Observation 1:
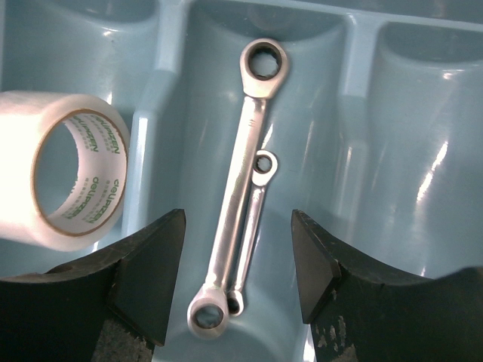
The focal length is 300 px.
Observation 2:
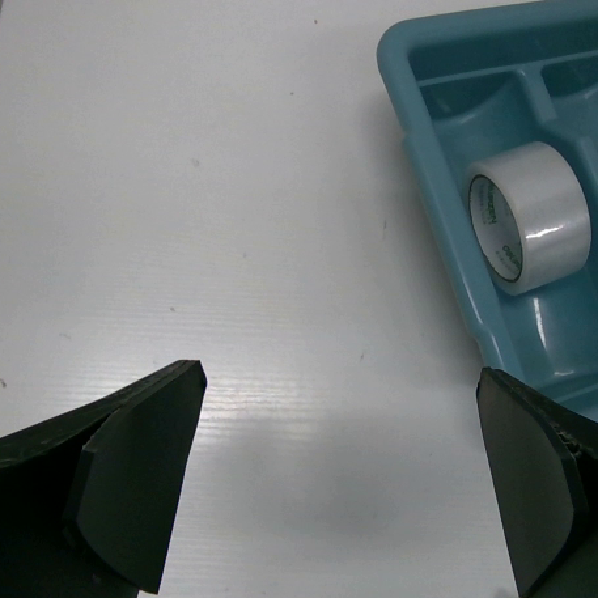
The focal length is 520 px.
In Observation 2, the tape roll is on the right.
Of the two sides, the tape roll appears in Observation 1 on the left.
